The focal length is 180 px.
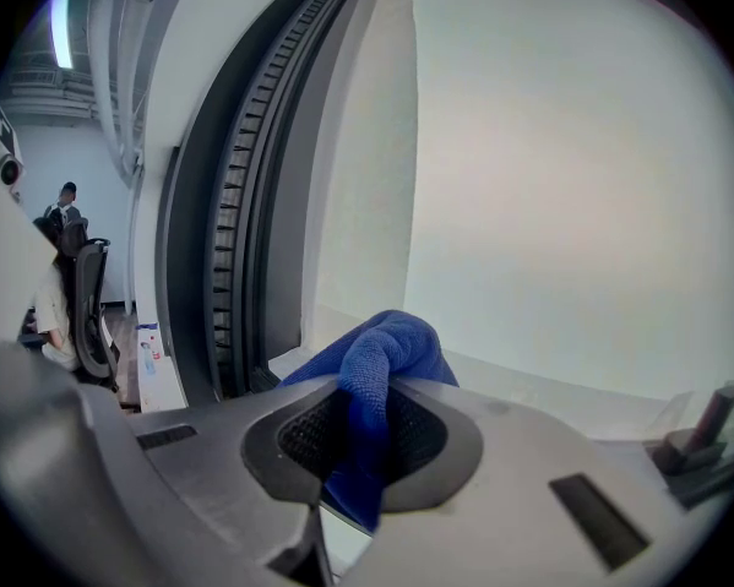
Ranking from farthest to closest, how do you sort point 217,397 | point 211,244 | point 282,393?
point 217,397 → point 211,244 → point 282,393

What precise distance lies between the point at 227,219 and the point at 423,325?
5.80 inches

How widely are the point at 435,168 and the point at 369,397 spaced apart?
5.59 inches

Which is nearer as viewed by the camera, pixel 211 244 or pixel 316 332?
pixel 211 244

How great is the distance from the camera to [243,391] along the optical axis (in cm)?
12.8

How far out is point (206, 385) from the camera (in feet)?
0.414

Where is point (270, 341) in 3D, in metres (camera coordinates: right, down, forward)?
(-0.077, 0.039, 0.136)

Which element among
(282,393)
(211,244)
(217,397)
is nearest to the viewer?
(282,393)

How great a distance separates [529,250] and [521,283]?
0.020 meters

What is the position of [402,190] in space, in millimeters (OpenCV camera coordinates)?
(25, -73, 119)

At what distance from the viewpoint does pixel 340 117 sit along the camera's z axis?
13.5 centimetres

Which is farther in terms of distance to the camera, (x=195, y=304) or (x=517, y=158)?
(x=195, y=304)

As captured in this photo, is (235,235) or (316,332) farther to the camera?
(316,332)

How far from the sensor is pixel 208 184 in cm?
9.9

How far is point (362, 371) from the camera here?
8.3cm

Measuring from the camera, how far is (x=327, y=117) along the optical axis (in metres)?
0.126

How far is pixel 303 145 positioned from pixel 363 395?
0.574ft

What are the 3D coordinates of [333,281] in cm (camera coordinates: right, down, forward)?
(-2.8, -1.0, 15.6)

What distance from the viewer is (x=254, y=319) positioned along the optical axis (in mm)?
128

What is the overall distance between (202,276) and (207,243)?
0.027m

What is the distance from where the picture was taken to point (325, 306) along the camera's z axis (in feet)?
0.534

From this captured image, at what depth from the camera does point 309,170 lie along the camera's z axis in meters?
0.131

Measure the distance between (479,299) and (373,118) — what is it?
168mm
